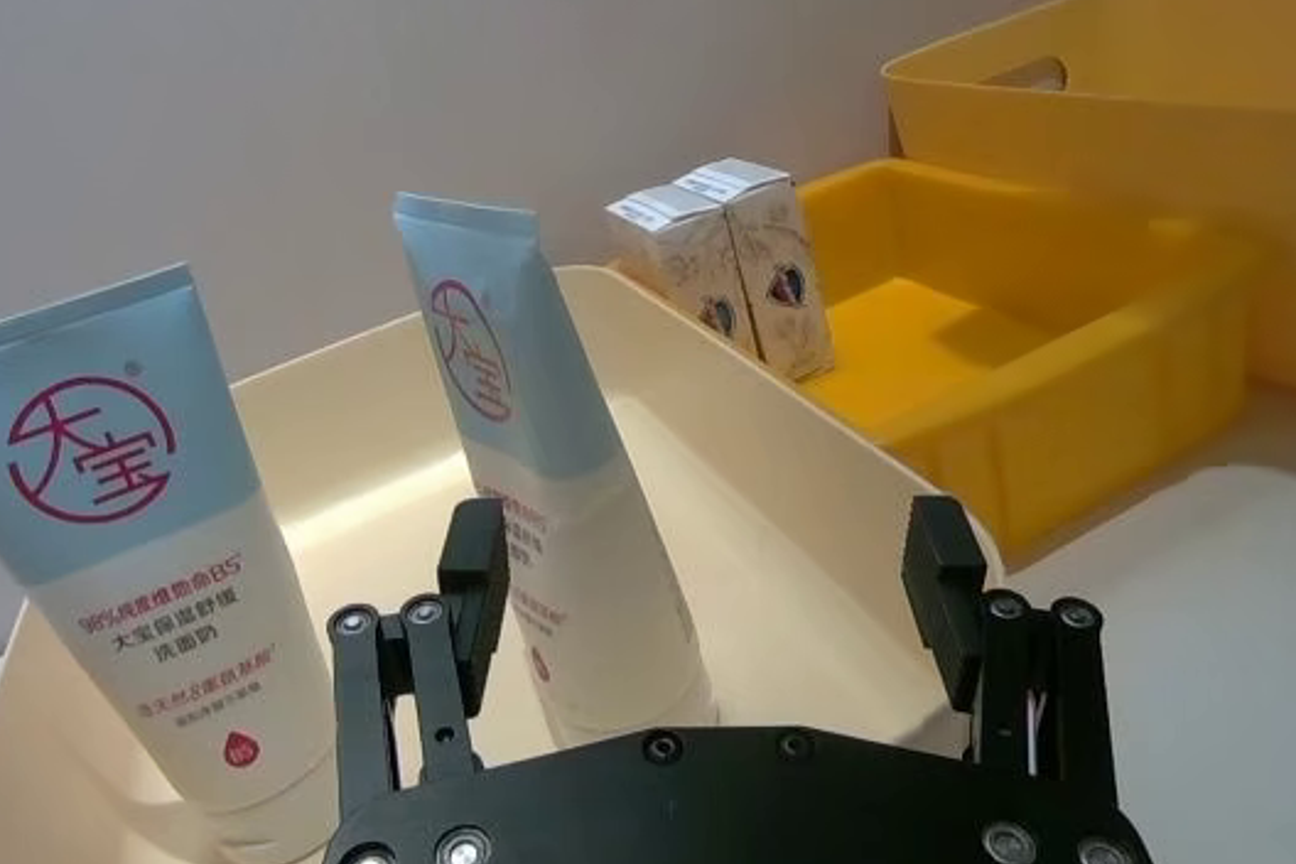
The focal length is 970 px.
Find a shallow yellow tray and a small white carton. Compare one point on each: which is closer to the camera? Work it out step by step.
Shallow yellow tray: at (69, 838), depth ≈ 27.3 cm
Small white carton: at (757, 195), depth ≈ 42.8 cm
Depths: 27.3 < 42.8
Closer to the camera: shallow yellow tray
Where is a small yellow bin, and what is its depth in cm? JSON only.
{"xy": [985, 342], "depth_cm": 46.0}
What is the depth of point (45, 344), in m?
0.24
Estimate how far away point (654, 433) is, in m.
0.46
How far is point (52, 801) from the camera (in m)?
0.27
